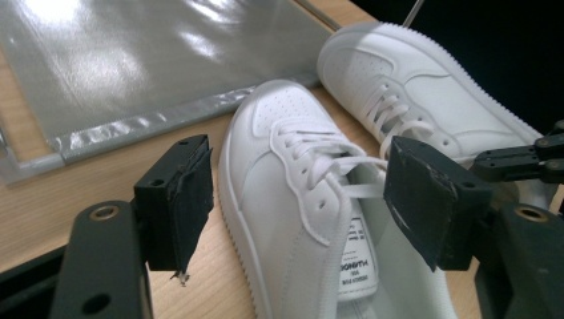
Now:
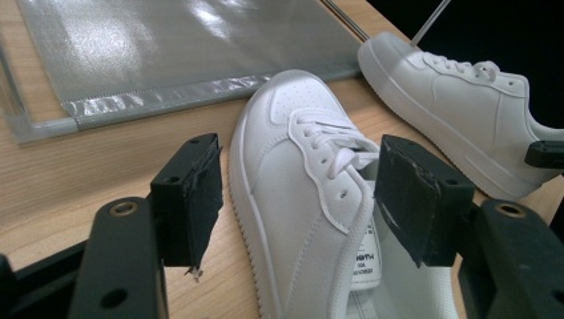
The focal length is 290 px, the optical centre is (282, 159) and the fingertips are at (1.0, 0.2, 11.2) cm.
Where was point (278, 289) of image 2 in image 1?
[271, 307]
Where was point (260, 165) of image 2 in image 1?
[245, 180]
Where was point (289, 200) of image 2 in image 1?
[274, 214]
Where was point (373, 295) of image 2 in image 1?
[373, 302]
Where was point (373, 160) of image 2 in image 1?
[357, 164]
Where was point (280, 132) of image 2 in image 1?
[262, 145]
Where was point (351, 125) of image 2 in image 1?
[335, 130]
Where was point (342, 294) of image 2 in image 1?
[329, 308]
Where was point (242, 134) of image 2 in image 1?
[228, 150]
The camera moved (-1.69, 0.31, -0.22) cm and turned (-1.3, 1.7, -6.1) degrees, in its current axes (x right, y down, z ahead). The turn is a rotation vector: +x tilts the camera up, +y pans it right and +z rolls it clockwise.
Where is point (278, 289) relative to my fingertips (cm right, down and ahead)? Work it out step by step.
Same point in image 1: (271, 307)
Lens distortion: small
Without the rotation = (271, 307) rotated by (1.3, -1.7, 6.1) degrees = (247, 297)
Shift in x = 247 − 278 = -31 px
Pixels from centre = 247 − 282 = -35 px
Depth = (focal length × move right − pixels from centre × move ahead) ÷ shift = (290 × (-1.69) − (-35) × (-0.22)) ÷ (-31) = (-490.1 − 7.7) ÷ (-31) = -497.8 ÷ (-31) = 16.1 cm
Right of the camera = (x − centre x) × depth ÷ focal length = (278 − 282) × 16.1 ÷ 290 = -0.2 cm
Down from the camera = (y − centre y) × depth ÷ focal length = (289 − 159) × 16.1 ÷ 290 = 7.2 cm
Offset = (right, down, depth) − fingertips = (-0.2, 7.2, 16.1) − (1.0, 0.2, 11.2) = (-1.2, 7.0, 4.9) cm
Between the fingers? no
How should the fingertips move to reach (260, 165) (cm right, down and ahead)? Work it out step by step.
Same point in image 1: (245, 180)
Lens distortion: small
Without the rotation = (245, 180) rotated by (1.3, -1.7, 6.1) degrees = (235, 169)
Shift in x = 235 − 260 = -25 px
Pixels from centre = 235 − 282 = -47 px
Depth = (focal length × move right − pixels from centre × move ahead) ÷ shift = (290 × (-1.69) − (-47) × (-0.22)) ÷ (-25) = (-490.1 − 10.34) ÷ (-25) = -500.44 ÷ (-25) = 20.0 cm
Right of the camera = (x − centre x) × depth ÷ focal length = (260 − 282) × 20.0 ÷ 290 = -1.5 cm
Down from the camera = (y − centre y) × depth ÷ focal length = (165 − 159) × 20.0 ÷ 290 = 0.4 cm
Offset = (right, down, depth) − fingertips = (-1.5, 0.4, 20.0) − (1.0, 0.2, 11.2) = (-2.5, 0.2, 8.8) cm
Between the fingers? no
